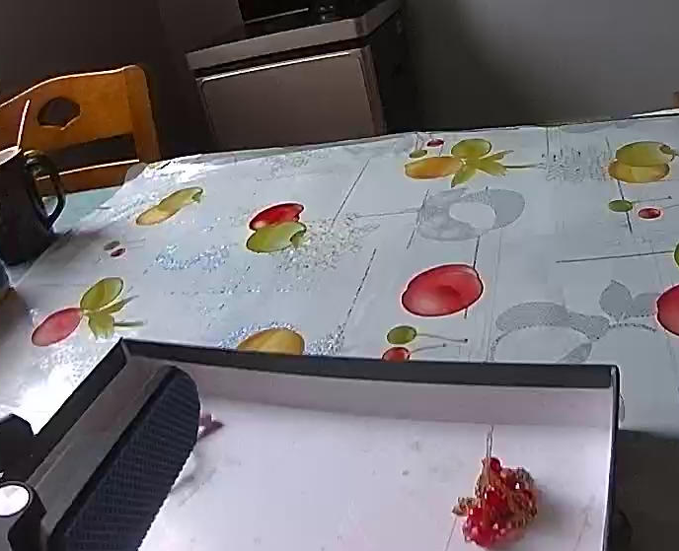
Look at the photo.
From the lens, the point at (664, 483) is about 23.0 centimetres away.
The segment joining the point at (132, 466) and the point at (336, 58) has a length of 110.4 centimetres.
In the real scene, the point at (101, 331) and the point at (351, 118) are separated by 81.1 centimetres, point to point.
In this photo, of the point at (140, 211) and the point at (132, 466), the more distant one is the point at (140, 211).
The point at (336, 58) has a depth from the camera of 110.3 centimetres.
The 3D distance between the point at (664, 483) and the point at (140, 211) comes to 59.5 centimetres.
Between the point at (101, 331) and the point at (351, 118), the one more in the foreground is the point at (101, 331).
